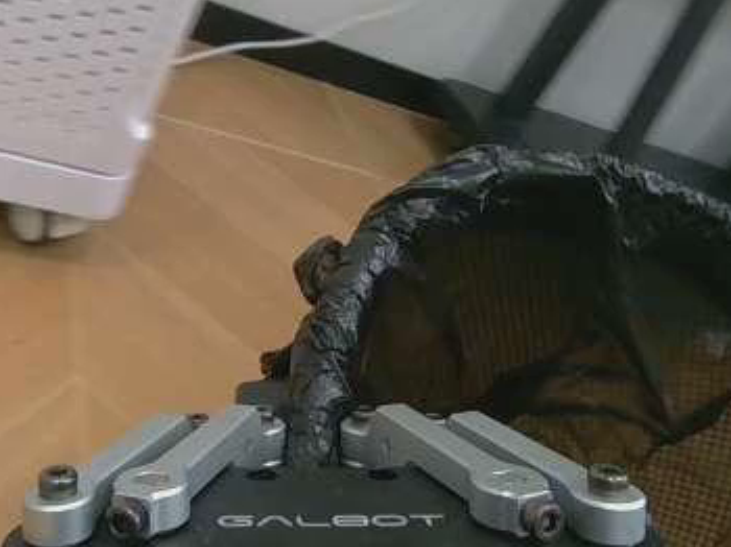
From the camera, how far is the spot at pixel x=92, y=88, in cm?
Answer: About 54.4 cm
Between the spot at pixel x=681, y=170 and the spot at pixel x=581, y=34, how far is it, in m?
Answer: About 0.408 m
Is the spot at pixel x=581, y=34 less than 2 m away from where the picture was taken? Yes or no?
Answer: Yes
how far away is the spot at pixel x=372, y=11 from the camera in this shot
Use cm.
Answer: About 115.8 cm
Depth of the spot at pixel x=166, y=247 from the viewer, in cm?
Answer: About 74.6 cm
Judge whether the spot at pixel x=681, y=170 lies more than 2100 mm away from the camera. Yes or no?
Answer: No
